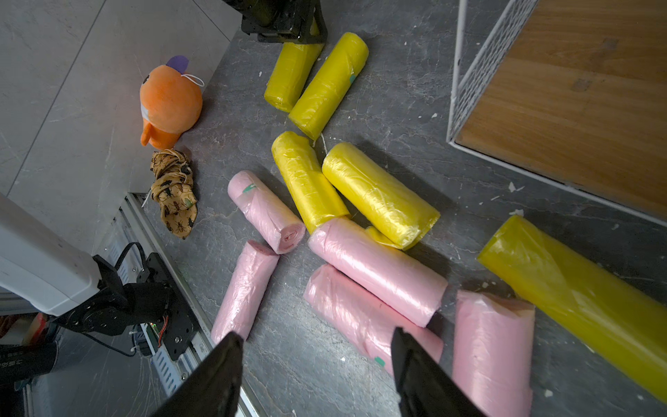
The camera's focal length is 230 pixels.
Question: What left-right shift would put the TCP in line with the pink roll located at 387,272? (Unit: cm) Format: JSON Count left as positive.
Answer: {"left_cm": -6.2}

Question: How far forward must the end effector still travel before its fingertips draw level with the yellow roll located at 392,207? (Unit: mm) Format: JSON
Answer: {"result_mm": 148}

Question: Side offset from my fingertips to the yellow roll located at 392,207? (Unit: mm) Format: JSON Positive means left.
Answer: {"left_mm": -70}

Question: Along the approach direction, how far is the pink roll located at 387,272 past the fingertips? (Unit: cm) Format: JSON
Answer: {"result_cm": 11.3}

